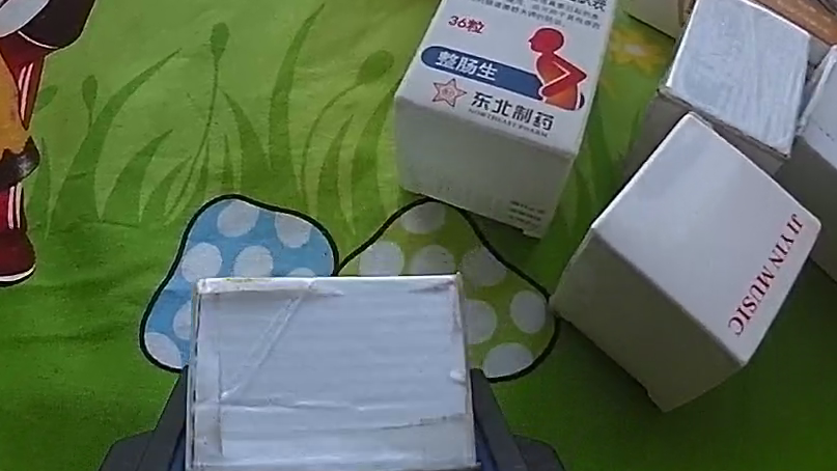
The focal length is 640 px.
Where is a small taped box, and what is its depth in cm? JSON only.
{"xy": [328, 381], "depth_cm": 9.3}
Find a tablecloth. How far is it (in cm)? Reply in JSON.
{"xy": [155, 163], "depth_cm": 18.5}
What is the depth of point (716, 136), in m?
0.117
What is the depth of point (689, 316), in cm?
10.2
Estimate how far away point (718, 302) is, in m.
0.101
